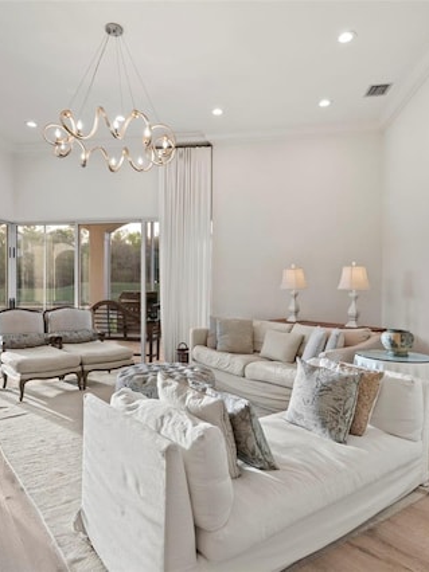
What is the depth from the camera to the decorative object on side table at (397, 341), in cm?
328.5
